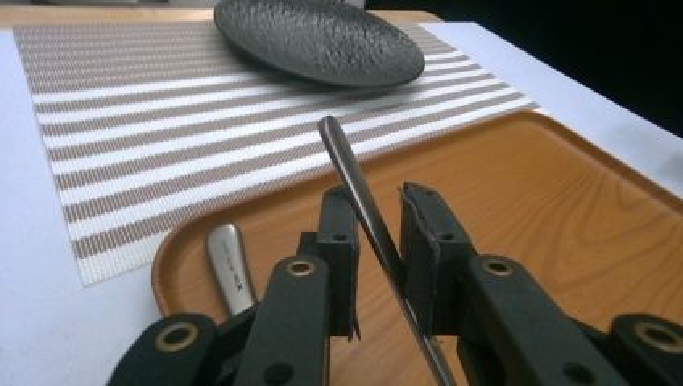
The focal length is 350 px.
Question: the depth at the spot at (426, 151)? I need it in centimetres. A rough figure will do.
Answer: 27

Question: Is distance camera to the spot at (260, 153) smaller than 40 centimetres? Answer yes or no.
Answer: yes

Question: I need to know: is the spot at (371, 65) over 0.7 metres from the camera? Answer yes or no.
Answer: no

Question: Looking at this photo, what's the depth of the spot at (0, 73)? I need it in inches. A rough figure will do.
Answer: 9

